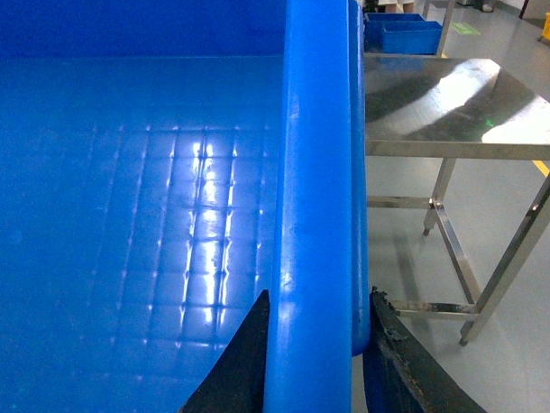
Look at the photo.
### nearer the camera? pixel [145, 178] or pixel [391, 289]
pixel [145, 178]

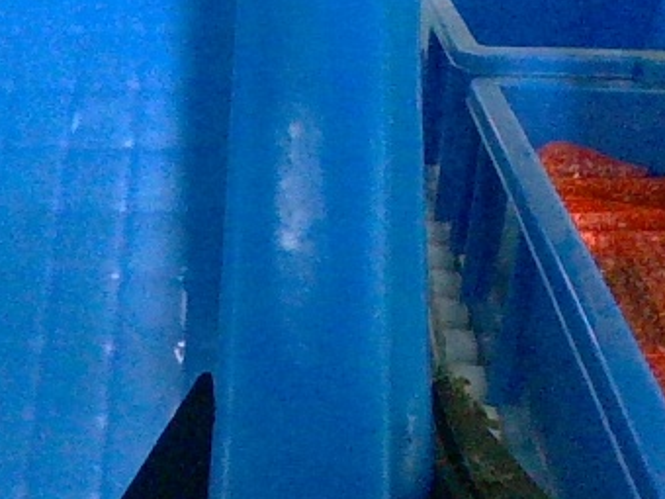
### nearer the camera? pixel [71, 20] or pixel [609, 480]
pixel [71, 20]

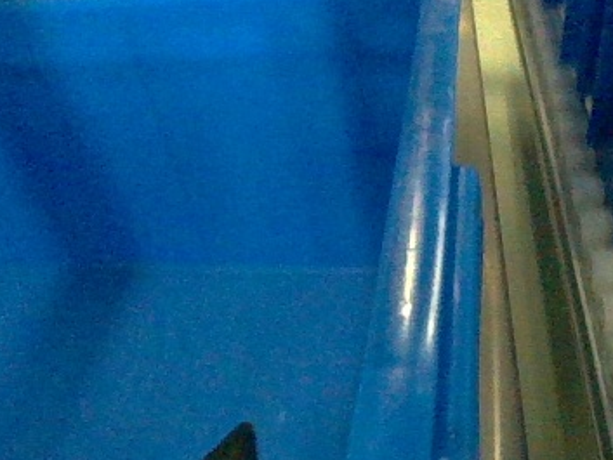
### nearer the camera? pixel [296, 110] or pixel [379, 356]
pixel [379, 356]

